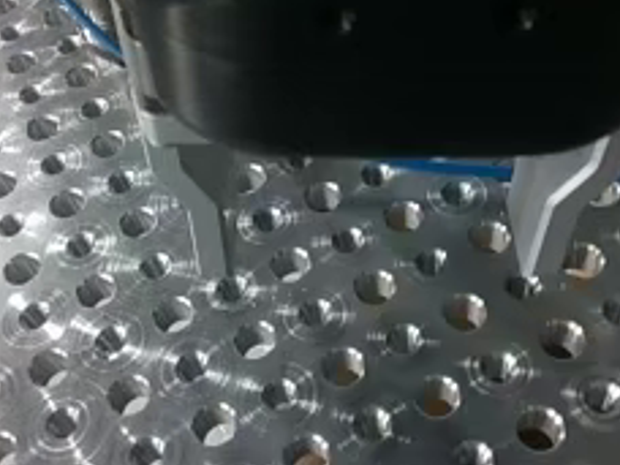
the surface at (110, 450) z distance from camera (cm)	16.6
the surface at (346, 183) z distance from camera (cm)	19.8
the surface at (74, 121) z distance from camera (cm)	22.1
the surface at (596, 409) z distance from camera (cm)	16.1
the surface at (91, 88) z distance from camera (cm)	22.7
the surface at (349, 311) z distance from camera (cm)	17.8
